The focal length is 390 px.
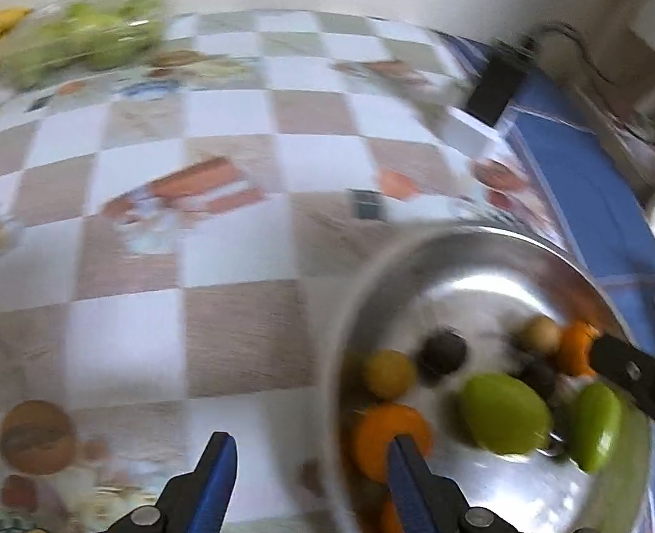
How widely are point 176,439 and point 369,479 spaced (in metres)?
0.094

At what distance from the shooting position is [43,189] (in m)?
0.222

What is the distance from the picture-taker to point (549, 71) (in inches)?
20.28

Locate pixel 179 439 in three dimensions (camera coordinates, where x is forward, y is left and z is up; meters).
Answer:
(0.162, 0.071, -0.080)

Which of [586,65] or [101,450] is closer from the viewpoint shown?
[101,450]

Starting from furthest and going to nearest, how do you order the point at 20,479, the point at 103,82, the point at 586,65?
the point at 586,65
the point at 103,82
the point at 20,479

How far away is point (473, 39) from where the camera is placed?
47.8 cm

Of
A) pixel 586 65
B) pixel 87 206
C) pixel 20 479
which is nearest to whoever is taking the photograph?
pixel 20 479

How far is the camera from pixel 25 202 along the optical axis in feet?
0.704

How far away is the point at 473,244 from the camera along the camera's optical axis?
8.87 inches

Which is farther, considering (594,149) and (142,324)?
(594,149)

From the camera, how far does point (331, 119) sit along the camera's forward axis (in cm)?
30.0

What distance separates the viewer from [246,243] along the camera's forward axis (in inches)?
8.84

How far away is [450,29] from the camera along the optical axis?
0.461 meters

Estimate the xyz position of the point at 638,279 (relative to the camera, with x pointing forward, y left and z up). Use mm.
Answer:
(295, -304, 4)

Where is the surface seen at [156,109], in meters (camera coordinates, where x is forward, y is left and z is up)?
(0.275, 0.133, 0.132)

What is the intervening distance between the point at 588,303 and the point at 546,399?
8.6 cm

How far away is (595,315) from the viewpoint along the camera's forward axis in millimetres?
227

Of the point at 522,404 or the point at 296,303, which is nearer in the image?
the point at 522,404

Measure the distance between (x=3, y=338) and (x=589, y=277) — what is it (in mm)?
377

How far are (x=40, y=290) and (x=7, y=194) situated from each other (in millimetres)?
103

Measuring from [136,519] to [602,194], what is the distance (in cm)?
46.6

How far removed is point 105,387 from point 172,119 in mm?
204
